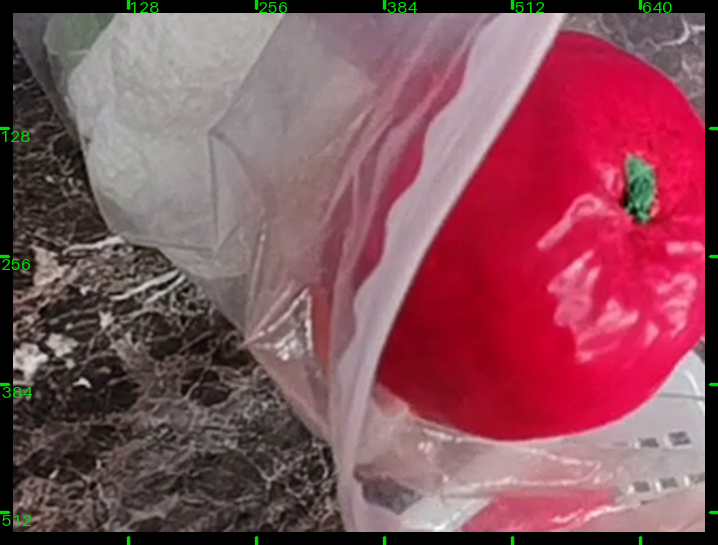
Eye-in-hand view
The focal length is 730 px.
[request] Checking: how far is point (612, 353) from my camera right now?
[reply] approximately 108 millimetres
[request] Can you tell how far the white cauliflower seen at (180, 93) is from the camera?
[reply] approximately 203 millimetres
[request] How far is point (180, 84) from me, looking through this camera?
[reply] approximately 203 millimetres
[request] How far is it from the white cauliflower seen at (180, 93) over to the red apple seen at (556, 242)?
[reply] approximately 137 millimetres
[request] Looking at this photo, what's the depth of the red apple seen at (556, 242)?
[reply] approximately 104 millimetres
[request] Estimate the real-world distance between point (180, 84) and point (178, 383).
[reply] approximately 121 millimetres
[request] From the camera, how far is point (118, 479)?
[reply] approximately 257 millimetres
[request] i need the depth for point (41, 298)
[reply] approximately 257 millimetres
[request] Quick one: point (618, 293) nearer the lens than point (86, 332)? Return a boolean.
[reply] true
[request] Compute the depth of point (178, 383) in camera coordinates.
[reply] approximately 275 millimetres
